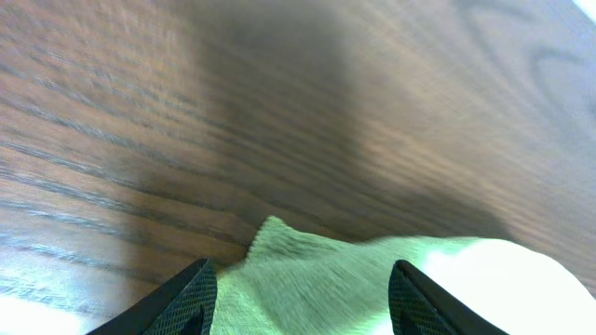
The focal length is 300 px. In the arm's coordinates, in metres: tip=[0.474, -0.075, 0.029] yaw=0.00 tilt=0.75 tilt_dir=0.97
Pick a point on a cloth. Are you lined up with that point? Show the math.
Cloth: pixel (307, 285)
Going straight down, the gripper lands at: (257, 258)
Offset right in the image ≈ 0.021 m
Offset up in the image ≈ -0.011 m
Image right, in the arm's axes = (cos(yaw), sin(yaw)) = (cos(0.00), sin(0.00)) = (1.000, 0.000)
Image up, in the arm's axes = (-sin(yaw), cos(yaw)) = (0.000, 1.000)
Move = offset right × image right + offset up × image up = 0.021 × (1.000, 0.000) + (-0.011) × (0.000, 1.000) = (0.021, -0.011) m
Target = tip + move = (0.474, -0.075) + (0.021, -0.011) = (0.495, -0.086) m
Length of the move = √(0.021² + (-0.011)²) = 0.024 m
Lined up (within 0.02 m)? 0.024 ≥ 0.02, so no
